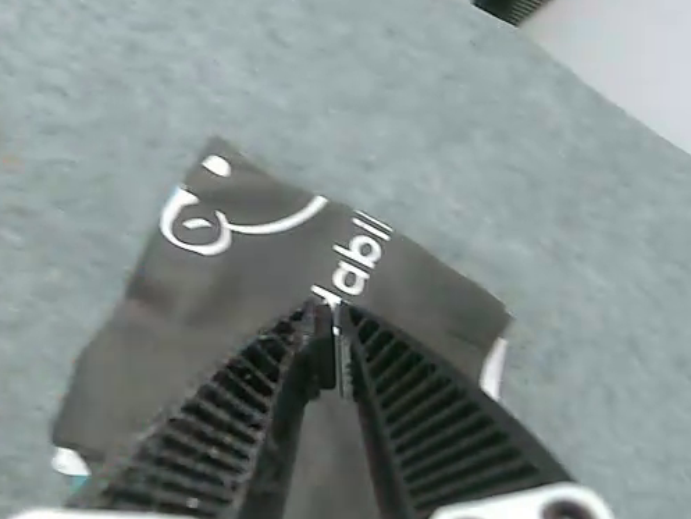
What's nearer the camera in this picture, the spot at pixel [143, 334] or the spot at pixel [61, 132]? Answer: The spot at pixel [143, 334].
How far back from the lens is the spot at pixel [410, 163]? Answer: 14.8 in.
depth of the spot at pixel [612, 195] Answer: 17.3 in.
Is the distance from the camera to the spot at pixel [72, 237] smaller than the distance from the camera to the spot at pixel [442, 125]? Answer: Yes.
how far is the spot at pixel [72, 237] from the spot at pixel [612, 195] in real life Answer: 13.7 in.
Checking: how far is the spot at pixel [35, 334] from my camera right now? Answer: 11.0 in.
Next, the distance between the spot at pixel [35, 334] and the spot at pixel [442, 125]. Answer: 9.9 in.
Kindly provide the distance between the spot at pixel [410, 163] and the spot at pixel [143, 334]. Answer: 7.7 in.
